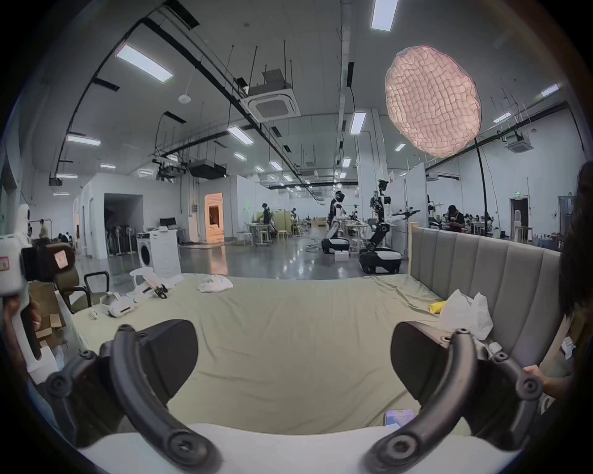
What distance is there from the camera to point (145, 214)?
5.17m

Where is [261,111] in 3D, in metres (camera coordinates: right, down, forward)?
(-0.726, -2.611, 2.990)

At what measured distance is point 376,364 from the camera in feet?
1.31

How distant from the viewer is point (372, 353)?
0.45m

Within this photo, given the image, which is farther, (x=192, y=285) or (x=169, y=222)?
(x=169, y=222)

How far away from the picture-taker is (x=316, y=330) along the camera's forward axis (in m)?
0.62

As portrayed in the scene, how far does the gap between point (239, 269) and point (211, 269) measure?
2.238 feet

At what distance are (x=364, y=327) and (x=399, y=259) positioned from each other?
7.561 ft

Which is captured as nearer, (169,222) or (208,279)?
(208,279)

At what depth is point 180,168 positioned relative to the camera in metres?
6.16

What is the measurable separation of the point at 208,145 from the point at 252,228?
14.640ft

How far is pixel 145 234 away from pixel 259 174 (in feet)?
20.59

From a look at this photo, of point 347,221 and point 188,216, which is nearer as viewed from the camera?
point 347,221

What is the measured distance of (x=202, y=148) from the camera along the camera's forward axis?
21.675ft

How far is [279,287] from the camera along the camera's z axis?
110.5 centimetres

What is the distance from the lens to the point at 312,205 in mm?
7593

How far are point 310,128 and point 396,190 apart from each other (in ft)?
16.80

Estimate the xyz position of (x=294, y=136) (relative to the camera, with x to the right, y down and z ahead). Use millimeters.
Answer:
(-116, -4600, 7166)

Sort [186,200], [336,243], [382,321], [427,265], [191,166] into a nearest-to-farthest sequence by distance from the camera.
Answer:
[382,321]
[427,265]
[336,243]
[191,166]
[186,200]

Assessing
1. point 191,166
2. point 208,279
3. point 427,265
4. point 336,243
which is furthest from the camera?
point 191,166

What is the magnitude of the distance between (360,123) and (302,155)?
14.850 ft

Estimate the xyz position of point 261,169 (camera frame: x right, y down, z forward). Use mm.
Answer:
(-1625, -3123, 7596)

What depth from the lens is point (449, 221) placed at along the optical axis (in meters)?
3.09
